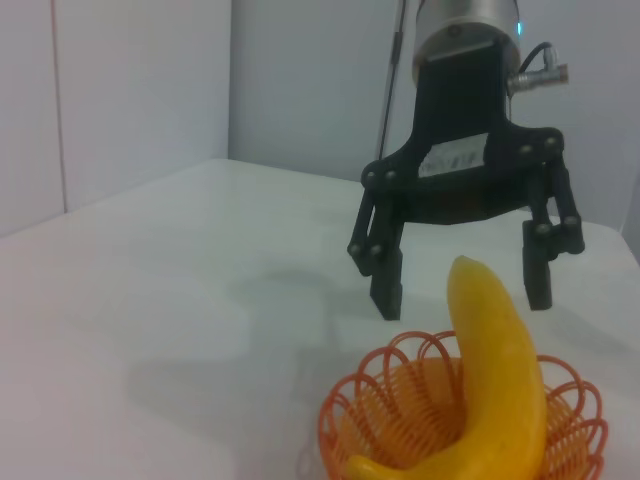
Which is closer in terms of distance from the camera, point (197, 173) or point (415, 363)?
point (415, 363)

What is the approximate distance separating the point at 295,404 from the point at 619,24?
0.649 metres

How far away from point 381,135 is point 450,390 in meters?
0.565

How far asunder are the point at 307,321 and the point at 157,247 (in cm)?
18.7

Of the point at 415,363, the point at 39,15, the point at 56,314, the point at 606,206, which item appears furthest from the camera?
the point at 606,206

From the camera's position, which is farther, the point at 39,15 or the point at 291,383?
the point at 39,15

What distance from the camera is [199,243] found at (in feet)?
1.935

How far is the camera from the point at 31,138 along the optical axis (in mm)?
568

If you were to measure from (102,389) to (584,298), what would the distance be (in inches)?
16.13

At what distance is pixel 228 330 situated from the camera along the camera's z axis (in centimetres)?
43.6

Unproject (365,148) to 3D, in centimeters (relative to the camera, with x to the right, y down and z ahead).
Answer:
(7.5, -13.6, 87.7)

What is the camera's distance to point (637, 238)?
81.3cm

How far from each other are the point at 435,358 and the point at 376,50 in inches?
22.67

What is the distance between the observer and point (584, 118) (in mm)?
786

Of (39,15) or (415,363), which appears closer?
(415,363)

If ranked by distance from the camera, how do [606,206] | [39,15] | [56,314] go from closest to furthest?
1. [56,314]
2. [39,15]
3. [606,206]

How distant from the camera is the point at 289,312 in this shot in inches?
18.55

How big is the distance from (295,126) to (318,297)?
45.5 cm

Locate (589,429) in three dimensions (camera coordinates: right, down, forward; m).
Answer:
(0.137, 0.093, 0.306)

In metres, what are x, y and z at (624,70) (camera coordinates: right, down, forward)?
(0.383, -0.212, 0.757)

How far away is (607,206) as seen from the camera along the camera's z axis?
0.808m

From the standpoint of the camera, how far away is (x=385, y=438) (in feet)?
1.019

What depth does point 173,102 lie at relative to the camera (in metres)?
0.773
